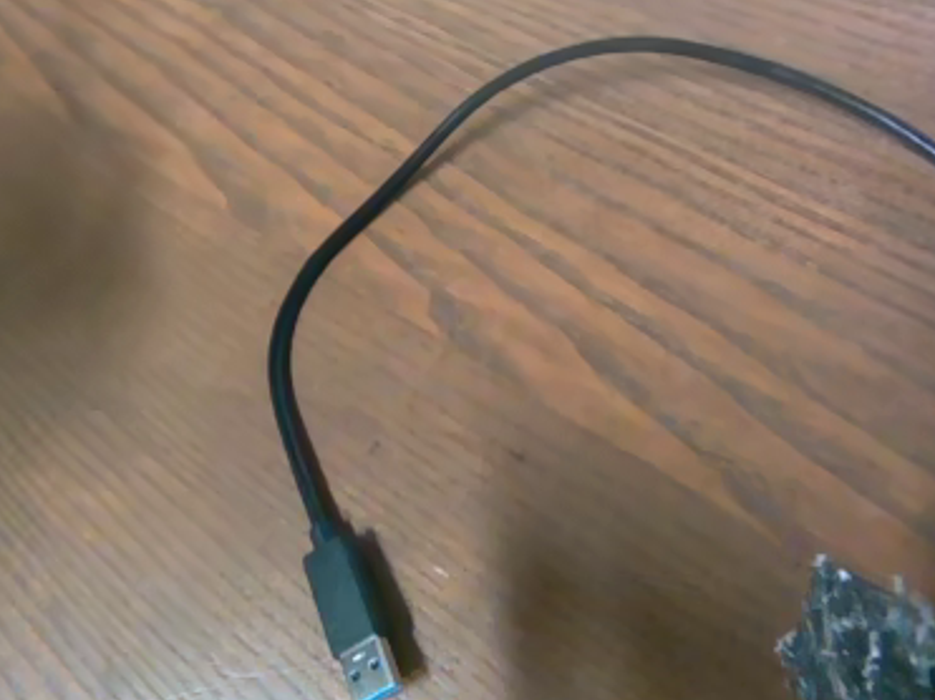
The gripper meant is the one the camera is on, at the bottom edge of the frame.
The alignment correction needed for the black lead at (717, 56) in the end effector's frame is 104 millimetres to the right and 57 millimetres up.
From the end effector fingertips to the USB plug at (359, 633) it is 97 millimetres.
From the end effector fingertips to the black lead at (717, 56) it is 229 millimetres.
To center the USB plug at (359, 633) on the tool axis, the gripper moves 3 millimetres to the left and 61 millimetres down.
